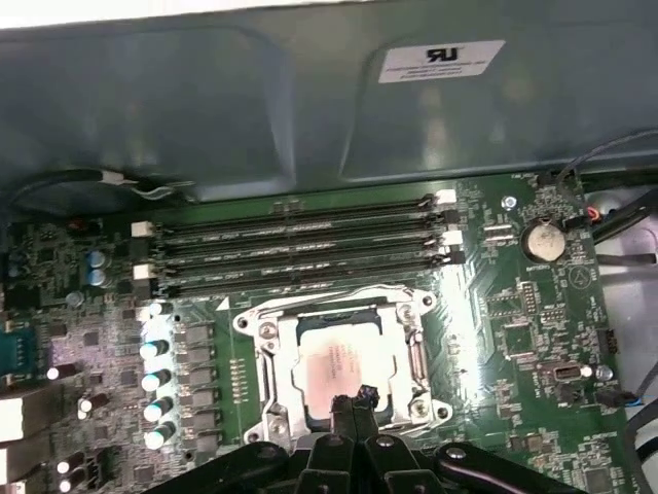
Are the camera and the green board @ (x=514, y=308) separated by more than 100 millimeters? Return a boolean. true
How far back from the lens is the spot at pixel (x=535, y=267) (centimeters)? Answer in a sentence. Seen from the camera, the spot at pixel (x=535, y=267) lies at a depth of 21.6 centimeters.
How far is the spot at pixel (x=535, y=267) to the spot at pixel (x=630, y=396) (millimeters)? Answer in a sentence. The Euclidean distance from the spot at pixel (x=535, y=267) to the spot at pixel (x=630, y=396) measures 75 millimeters.
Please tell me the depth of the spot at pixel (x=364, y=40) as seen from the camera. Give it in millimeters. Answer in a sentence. The distance from the camera to the spot at pixel (x=364, y=40) is 96 millimeters.
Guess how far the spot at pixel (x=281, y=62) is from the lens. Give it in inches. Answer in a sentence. The camera sees the spot at pixel (x=281, y=62) at a depth of 4.0 inches.
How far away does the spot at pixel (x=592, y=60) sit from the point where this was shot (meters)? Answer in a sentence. The estimated depth of the spot at pixel (x=592, y=60) from the camera is 0.115 meters.
